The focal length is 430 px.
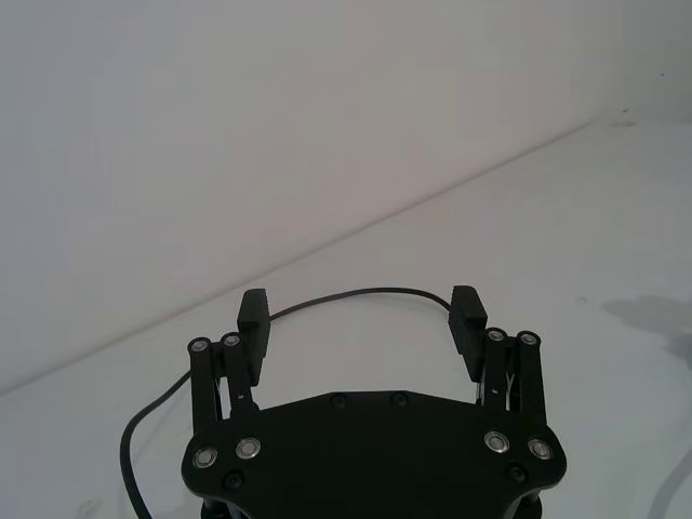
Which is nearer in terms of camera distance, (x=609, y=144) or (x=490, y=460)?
(x=490, y=460)

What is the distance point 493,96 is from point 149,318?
518mm

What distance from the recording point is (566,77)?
0.641 metres

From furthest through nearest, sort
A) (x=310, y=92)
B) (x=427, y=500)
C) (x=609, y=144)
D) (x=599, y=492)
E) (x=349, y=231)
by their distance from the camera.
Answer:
(x=609, y=144) > (x=349, y=231) > (x=310, y=92) > (x=599, y=492) > (x=427, y=500)

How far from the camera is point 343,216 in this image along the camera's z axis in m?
0.521

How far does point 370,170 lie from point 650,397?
1.184 ft

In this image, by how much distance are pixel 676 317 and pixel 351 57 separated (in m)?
0.381

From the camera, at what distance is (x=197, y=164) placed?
0.408 metres

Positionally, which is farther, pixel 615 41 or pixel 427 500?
pixel 615 41

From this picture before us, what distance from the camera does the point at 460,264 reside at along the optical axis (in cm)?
40.2

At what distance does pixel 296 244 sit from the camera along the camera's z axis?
1.633 ft

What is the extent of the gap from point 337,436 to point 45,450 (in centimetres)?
33.8

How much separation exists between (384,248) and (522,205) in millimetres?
178

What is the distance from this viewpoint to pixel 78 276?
387 millimetres

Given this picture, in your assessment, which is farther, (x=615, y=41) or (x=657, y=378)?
(x=615, y=41)

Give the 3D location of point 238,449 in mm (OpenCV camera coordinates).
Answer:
(-25, 44, 98)

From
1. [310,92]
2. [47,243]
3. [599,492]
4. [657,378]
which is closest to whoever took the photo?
[599,492]

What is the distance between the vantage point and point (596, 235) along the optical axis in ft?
1.383

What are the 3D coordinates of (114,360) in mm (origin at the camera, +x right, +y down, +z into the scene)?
(-222, 96, 406)

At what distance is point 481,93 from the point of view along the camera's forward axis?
1.869 ft

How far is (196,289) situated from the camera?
452 millimetres

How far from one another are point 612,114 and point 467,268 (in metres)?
0.559

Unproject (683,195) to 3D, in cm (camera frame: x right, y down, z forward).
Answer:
(38.4, -7.5, 47.7)
